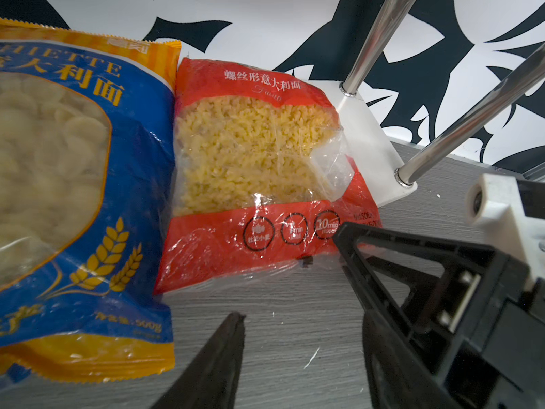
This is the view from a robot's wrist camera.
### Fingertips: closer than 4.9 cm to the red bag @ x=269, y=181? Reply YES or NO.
NO.

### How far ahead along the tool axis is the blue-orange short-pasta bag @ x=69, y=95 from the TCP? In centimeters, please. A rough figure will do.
9 cm.

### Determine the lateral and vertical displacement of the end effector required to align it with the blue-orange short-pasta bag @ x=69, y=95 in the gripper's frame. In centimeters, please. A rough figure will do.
It's 14 cm to the left and 8 cm up.

